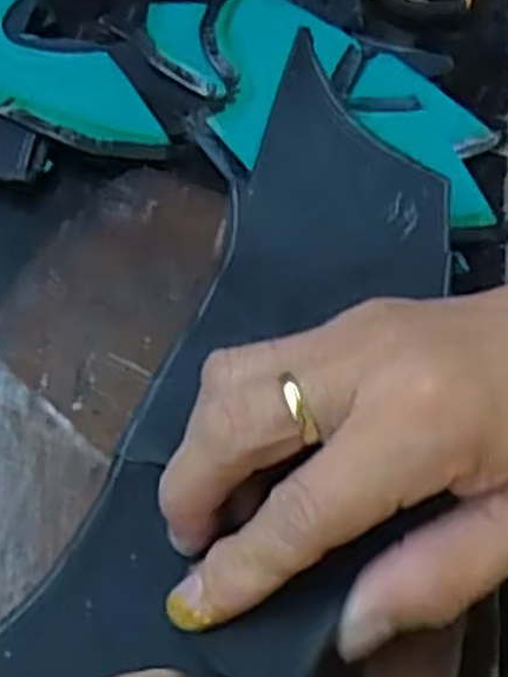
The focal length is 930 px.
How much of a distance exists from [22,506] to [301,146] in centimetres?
17.4

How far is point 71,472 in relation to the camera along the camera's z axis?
279 millimetres

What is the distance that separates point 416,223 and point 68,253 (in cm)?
12.7

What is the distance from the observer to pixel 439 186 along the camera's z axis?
0.346 metres

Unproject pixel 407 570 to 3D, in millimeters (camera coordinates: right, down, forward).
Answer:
(38, 58, 233)

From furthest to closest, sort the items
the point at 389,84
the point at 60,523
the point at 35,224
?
the point at 389,84, the point at 35,224, the point at 60,523

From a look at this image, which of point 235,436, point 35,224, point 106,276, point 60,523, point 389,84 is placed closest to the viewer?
point 235,436

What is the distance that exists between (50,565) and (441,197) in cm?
19.2

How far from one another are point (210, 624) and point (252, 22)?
0.285m

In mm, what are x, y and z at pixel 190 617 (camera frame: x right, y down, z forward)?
(-17, 73, 243)

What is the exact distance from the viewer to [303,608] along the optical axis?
23.7cm

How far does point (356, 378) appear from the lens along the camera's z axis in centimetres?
23.2

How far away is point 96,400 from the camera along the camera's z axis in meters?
0.297

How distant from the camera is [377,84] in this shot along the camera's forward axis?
41.8cm

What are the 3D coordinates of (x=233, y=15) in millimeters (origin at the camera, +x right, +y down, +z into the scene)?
(-9, -148, 427)

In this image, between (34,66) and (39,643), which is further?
(34,66)

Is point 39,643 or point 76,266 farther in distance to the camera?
point 76,266

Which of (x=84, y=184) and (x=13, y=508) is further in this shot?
(x=84, y=184)

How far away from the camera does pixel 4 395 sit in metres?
0.295

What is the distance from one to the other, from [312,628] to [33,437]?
0.354ft

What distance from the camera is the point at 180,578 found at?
256mm

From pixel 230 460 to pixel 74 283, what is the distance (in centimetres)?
12.4

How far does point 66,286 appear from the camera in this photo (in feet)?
1.071
